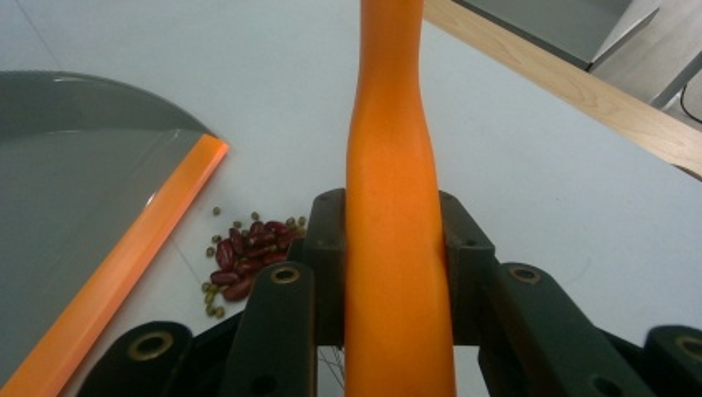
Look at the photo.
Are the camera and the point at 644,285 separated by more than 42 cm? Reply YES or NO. NO
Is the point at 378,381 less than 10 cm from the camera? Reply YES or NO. YES
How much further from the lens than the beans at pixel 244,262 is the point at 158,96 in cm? 4.8 cm
